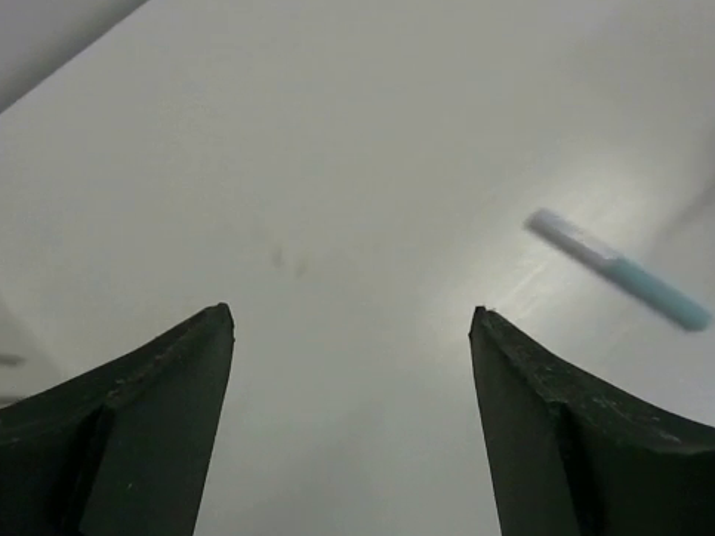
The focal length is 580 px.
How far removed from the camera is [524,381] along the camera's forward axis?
0.315 feet

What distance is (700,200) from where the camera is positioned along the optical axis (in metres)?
0.368

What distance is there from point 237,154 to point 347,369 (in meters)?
0.161

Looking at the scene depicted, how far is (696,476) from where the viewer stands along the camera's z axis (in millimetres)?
46

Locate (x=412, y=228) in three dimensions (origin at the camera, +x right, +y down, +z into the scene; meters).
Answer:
(0.036, -0.026, 0.376)

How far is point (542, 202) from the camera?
0.374m

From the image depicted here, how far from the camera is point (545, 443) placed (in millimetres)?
85

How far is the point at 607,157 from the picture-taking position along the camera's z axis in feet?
1.240

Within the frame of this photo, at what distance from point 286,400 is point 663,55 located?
1.136ft

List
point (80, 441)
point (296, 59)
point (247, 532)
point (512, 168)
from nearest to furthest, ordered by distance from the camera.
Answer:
point (80, 441), point (247, 532), point (512, 168), point (296, 59)

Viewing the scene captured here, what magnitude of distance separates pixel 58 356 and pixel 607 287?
348mm

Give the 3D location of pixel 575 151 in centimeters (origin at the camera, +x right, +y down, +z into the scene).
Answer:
(14.5, -7.8, 38.0)

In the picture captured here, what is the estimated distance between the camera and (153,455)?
0.330 feet

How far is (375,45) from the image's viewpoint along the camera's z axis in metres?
0.404

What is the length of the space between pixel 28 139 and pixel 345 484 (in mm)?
314

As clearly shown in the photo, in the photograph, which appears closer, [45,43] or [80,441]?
[80,441]

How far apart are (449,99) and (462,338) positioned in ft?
0.533

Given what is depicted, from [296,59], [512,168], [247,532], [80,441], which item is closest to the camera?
[80,441]

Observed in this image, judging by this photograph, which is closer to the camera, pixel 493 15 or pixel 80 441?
pixel 80 441

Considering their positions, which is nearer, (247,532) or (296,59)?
(247,532)

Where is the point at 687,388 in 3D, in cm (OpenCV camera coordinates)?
(20.0, 7.3, 34.5)

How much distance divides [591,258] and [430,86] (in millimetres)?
158

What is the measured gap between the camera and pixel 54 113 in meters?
0.406
